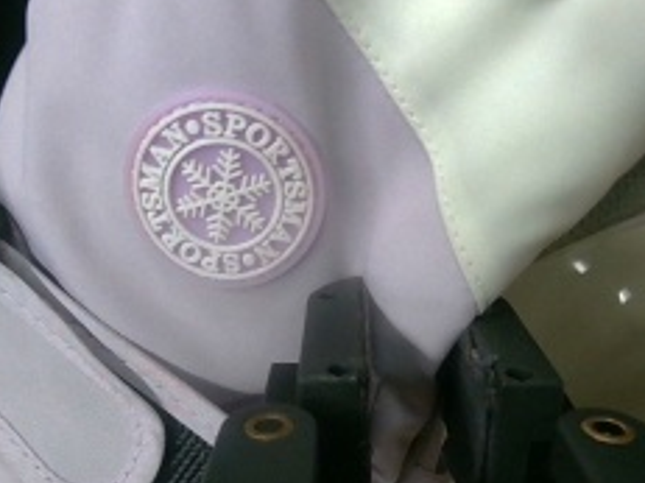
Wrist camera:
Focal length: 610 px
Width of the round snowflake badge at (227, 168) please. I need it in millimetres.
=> roughly 28 mm
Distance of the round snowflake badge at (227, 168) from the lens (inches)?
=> roughly 3.5 in
